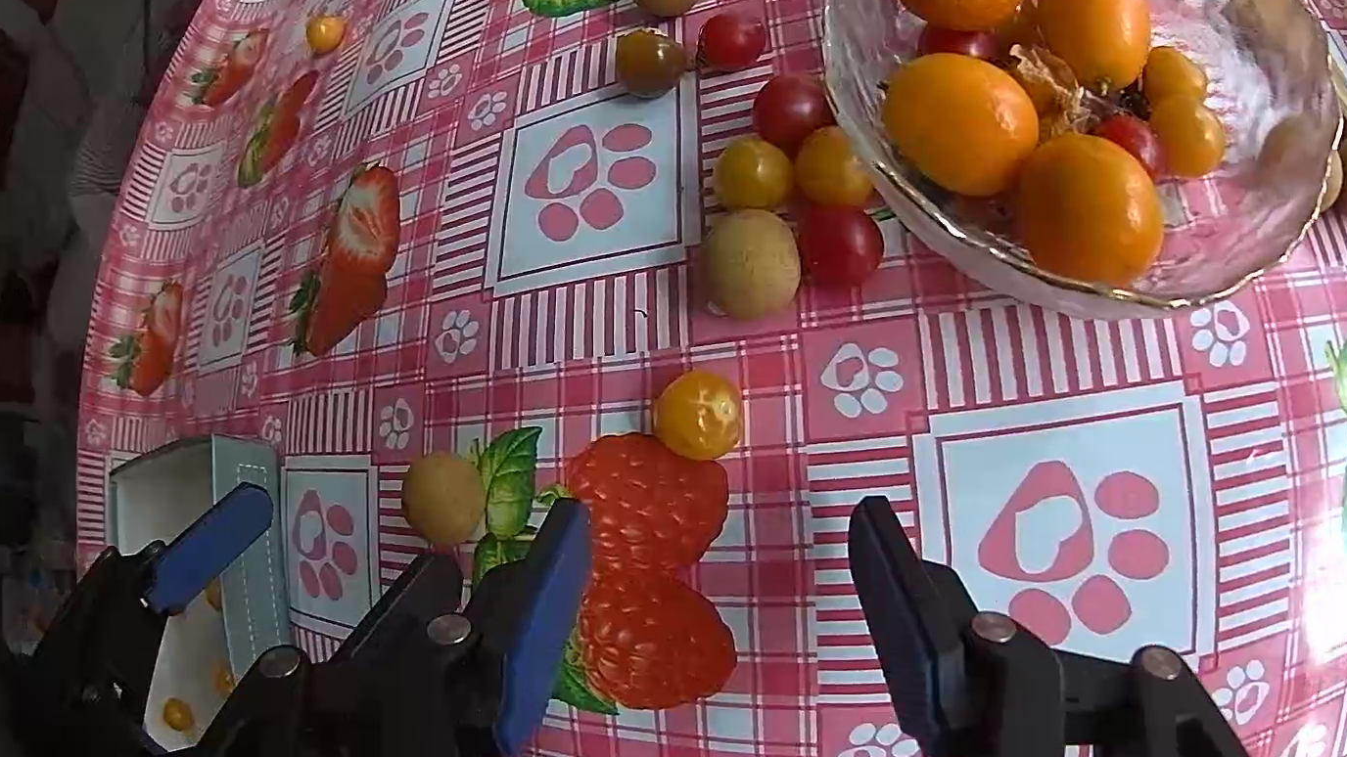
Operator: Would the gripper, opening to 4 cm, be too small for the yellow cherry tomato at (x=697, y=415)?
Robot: no
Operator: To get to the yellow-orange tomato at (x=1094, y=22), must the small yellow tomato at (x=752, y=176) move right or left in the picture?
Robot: right
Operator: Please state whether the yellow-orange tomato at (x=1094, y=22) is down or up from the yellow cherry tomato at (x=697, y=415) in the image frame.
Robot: up
